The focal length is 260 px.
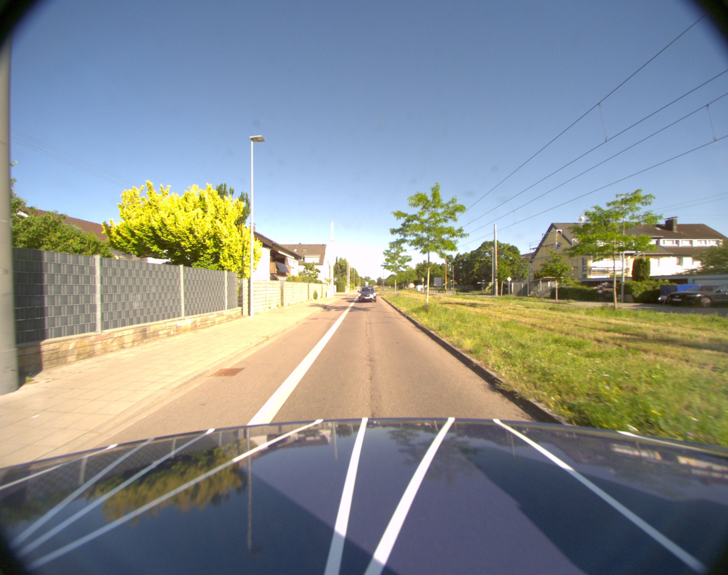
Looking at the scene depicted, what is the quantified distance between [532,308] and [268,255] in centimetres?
2511

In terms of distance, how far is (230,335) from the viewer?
8.56 m

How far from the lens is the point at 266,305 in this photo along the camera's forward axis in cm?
1486

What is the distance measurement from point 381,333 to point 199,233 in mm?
9670

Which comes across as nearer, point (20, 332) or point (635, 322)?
point (20, 332)

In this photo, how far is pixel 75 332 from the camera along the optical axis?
5.11 meters

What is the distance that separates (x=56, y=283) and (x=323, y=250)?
64.5 metres

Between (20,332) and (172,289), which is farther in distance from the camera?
(172,289)

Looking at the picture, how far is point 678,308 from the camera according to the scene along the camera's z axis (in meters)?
18.8

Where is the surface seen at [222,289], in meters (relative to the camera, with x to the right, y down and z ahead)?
(-5.78, -0.03, 10.32)

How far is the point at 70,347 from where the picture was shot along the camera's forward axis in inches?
192

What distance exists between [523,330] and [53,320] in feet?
40.0

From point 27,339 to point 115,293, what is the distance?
1.71 m

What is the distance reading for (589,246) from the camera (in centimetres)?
1403

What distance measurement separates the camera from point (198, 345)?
7060 millimetres

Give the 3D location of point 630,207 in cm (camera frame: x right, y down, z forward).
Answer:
(1252, -390, 1205)

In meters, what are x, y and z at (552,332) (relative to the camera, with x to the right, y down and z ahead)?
(6.13, 1.39, 8.39)

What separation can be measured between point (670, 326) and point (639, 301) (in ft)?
58.8

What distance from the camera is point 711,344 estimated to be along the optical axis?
21.9 feet

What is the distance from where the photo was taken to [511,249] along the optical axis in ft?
206

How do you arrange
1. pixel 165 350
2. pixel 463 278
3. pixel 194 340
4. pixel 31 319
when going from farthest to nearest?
pixel 463 278
pixel 194 340
pixel 165 350
pixel 31 319

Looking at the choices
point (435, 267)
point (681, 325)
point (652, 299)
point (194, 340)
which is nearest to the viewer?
point (194, 340)

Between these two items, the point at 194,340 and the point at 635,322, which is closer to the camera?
the point at 194,340
